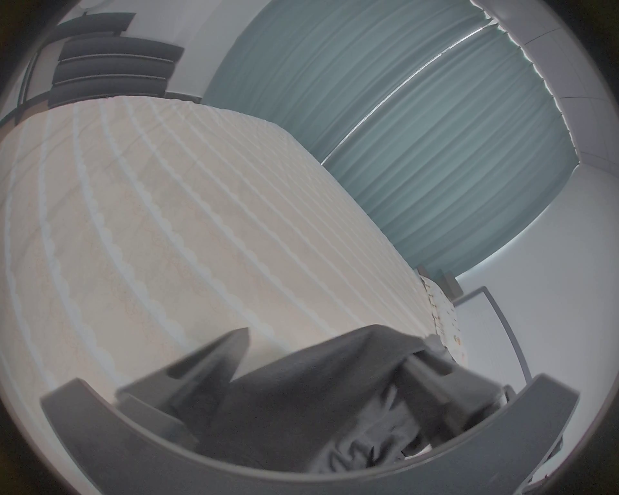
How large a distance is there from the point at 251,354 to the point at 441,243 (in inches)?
68.13

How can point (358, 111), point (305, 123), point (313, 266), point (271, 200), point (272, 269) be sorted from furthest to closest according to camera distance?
point (305, 123), point (358, 111), point (271, 200), point (313, 266), point (272, 269)

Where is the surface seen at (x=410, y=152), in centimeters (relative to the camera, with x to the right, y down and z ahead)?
(80.1, -74.1, 107.8)

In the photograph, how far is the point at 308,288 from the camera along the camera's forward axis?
0.308 metres

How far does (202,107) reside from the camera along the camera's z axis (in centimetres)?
44.9

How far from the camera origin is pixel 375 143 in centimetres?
114.0

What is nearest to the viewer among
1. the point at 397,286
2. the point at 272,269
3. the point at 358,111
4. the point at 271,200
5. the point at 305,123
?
the point at 272,269

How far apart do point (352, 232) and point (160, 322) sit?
0.640 metres

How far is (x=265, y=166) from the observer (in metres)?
0.490

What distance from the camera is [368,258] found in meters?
0.619

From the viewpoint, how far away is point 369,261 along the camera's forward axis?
0.606 meters

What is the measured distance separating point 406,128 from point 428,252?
110.7 cm

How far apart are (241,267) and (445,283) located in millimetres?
1811

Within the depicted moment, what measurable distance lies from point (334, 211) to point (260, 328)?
55.2 cm

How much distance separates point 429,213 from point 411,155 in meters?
0.508

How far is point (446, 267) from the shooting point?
1.380 m

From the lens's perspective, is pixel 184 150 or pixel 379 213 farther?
pixel 379 213

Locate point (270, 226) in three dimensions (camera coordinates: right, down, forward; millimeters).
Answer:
(-77, -43, 338)

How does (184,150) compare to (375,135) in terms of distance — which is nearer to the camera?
(184,150)

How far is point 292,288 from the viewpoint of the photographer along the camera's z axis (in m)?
0.282

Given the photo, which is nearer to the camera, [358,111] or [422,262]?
[358,111]

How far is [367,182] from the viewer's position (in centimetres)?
130.9

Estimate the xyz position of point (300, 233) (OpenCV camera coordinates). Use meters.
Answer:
(-0.020, -0.034, 0.399)
